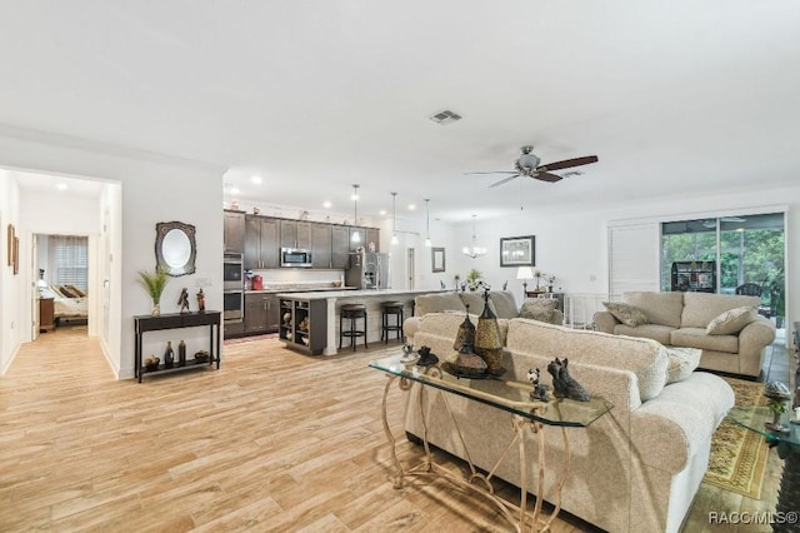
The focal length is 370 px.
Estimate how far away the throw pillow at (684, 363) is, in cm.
212.5
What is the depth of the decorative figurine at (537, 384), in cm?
178.5
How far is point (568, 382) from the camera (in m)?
1.78
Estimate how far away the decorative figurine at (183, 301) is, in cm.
484.0
